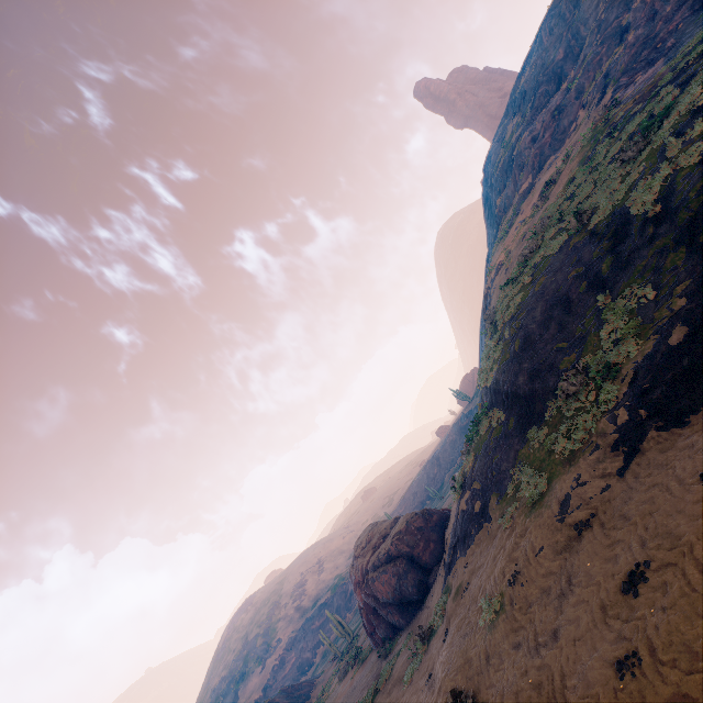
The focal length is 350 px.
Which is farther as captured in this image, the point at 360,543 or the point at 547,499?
the point at 360,543

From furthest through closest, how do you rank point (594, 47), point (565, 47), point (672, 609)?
point (565, 47)
point (594, 47)
point (672, 609)

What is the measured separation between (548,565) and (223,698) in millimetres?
79433

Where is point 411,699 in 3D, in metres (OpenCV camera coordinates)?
(2.05, 11.88, 12.02)

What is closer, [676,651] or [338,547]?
[676,651]

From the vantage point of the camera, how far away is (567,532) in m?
8.65

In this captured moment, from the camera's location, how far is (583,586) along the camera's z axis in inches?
285

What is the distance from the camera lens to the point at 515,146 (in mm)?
40250

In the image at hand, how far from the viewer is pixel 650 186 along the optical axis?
38.8 feet

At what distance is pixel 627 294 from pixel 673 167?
428 centimetres

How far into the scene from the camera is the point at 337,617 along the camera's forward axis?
117 ft

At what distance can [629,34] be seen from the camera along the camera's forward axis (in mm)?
26000

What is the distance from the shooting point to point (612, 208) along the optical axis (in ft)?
44.9

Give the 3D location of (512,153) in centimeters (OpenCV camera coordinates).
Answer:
(1881, -2318, 4109)

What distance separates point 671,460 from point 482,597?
6747 millimetres

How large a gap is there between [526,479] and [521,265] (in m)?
11.7

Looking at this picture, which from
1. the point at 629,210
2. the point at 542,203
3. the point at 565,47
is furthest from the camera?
the point at 565,47

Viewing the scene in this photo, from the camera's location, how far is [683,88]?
14234 mm

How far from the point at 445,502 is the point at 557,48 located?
5158cm

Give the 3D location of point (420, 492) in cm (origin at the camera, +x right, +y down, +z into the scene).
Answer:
(1251, 2573, 6406)

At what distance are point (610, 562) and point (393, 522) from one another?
59.9 feet

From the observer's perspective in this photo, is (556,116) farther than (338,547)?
No

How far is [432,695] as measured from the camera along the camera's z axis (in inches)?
416
